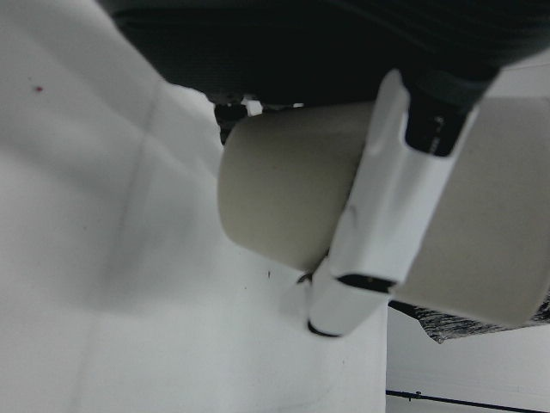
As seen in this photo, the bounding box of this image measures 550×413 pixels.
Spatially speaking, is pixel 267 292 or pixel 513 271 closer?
pixel 513 271

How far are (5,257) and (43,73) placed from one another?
0.079 m

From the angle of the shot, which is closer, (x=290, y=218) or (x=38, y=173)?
(x=290, y=218)

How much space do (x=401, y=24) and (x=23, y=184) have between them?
15.9 cm

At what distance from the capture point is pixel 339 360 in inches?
23.52

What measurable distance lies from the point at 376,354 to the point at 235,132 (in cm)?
86.9

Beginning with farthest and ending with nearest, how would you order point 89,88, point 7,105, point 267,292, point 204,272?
point 267,292
point 204,272
point 89,88
point 7,105

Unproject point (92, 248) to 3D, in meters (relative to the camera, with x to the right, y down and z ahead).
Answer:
(-0.089, 0.021, 0.192)

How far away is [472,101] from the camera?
0.231 ft

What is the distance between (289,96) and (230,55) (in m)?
0.020

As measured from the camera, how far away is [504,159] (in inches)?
3.54

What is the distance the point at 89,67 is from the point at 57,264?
95 millimetres

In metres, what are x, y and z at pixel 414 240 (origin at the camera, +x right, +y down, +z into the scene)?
(0.029, 0.007, 0.082)

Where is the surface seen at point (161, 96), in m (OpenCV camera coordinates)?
(-0.069, -0.066, 0.241)

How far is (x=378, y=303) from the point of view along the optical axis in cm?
9.0

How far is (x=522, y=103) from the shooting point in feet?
0.322

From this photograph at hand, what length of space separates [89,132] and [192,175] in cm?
8.4

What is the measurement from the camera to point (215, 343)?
291mm

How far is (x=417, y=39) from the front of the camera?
0.206ft

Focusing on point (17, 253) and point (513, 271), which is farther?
point (17, 253)

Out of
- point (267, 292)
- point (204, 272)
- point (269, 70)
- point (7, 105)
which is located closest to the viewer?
point (269, 70)

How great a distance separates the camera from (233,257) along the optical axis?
0.317 metres

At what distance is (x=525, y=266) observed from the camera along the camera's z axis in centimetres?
9.1
